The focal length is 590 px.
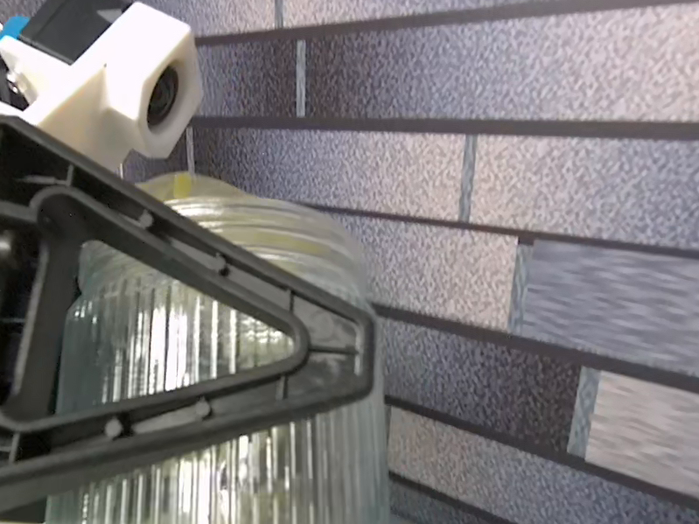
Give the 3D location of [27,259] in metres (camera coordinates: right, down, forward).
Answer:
(-0.058, -0.001, 0.098)

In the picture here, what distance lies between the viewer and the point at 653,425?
0.535 m

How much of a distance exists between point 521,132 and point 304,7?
247 millimetres

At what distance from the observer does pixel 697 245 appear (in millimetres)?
500

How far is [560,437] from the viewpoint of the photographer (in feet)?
1.883

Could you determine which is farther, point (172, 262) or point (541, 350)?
point (541, 350)

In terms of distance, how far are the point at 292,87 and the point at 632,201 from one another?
0.334 meters

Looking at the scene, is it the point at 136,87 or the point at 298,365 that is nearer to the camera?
the point at 298,365

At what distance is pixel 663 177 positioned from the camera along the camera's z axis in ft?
1.654

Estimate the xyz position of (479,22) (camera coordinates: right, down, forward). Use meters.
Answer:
(0.103, -0.187, 0.545)

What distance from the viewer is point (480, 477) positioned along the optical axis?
0.618 meters

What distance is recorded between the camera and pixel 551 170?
539 millimetres

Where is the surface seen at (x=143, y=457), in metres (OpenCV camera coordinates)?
(-0.036, 0.032, 0.097)

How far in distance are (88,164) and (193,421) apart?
48 mm

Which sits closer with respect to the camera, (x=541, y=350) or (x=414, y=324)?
(x=541, y=350)

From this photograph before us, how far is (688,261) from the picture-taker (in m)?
0.504

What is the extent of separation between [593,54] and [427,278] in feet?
0.724

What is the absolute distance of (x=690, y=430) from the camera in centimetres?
52.3

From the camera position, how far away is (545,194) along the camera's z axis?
545 mm

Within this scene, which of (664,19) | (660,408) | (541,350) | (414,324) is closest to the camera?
(664,19)

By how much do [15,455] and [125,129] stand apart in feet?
0.360

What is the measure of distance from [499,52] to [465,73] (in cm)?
3.0

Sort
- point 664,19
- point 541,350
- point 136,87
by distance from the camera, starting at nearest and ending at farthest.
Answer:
1. point 136,87
2. point 664,19
3. point 541,350
